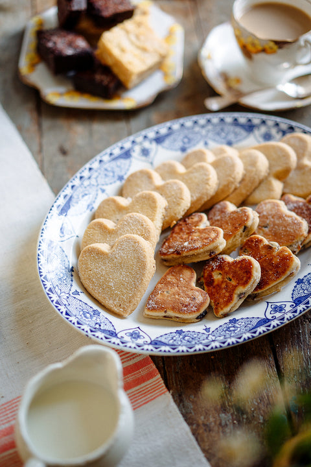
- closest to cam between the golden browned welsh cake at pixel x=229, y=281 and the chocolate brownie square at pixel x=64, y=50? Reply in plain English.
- Of the two, the golden browned welsh cake at pixel x=229, y=281 and the chocolate brownie square at pixel x=64, y=50, the one nearest the camera is the golden browned welsh cake.
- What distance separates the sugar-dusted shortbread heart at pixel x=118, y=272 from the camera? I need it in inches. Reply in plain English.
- The sugar-dusted shortbread heart at pixel x=118, y=272 has a depth from the camera of 20.0 in.
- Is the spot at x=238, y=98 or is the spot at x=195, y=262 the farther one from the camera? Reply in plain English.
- Ranking the spot at x=238, y=98 and the spot at x=195, y=262 by depth, the farther comes out as the spot at x=238, y=98.
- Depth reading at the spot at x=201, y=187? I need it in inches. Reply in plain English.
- From where the picture was taken, the spot at x=201, y=187 is about 21.9 in away.
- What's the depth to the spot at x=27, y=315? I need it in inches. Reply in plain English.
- Measured from the camera, the spot at x=27, y=315 is 20.9 in away.
